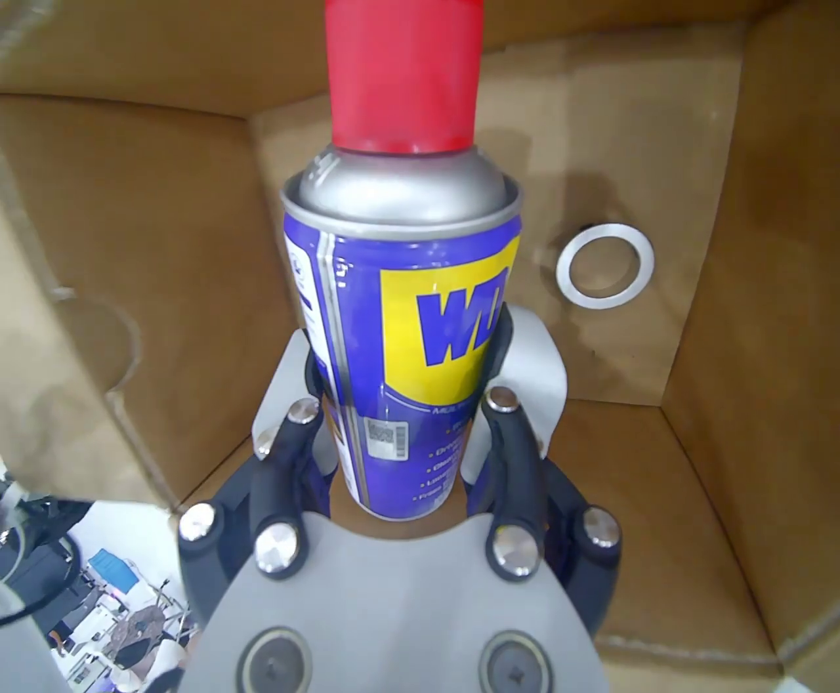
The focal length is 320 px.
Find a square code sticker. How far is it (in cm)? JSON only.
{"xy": [387, 438], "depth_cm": 10.3}
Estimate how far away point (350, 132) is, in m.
0.066
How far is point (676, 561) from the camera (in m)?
0.136
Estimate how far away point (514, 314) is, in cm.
10.0
